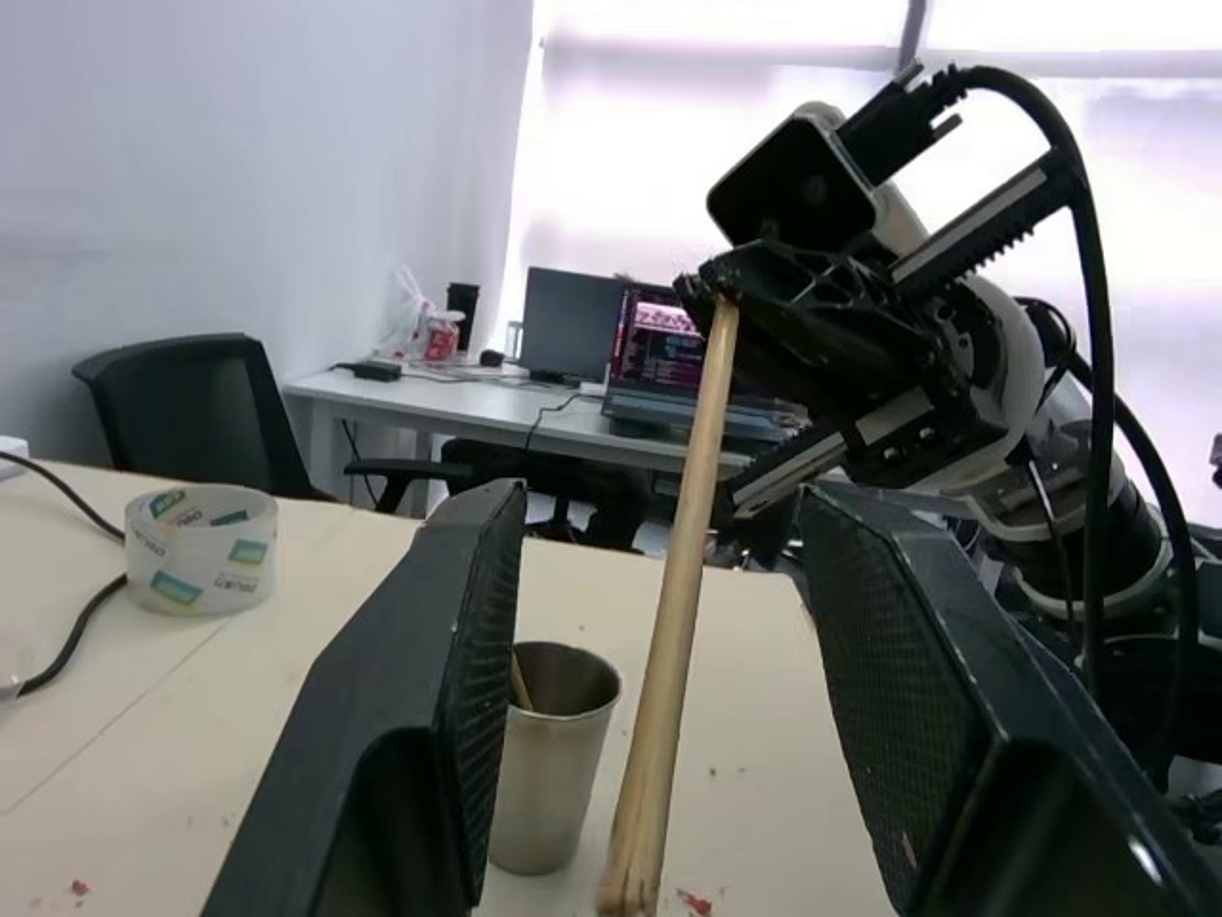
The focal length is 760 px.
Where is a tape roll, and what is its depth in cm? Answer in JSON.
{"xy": [201, 543], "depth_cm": 50.8}
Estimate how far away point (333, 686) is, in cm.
6.2
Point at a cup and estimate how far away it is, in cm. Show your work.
Position in the image: (554, 744)
Endpoints: (540, 873), (571, 647)
Size in the image = √((571 - 540)² + (873 - 647)²) = 228 px
Actual size ≈ 9.9 cm
Distance = focal length × actual size / size in the image = 760 × 9.9 / 228 = 33.0 cm
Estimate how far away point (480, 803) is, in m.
0.07
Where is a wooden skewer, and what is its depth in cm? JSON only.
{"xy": [642, 812], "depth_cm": 7.5}
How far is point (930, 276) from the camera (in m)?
0.19
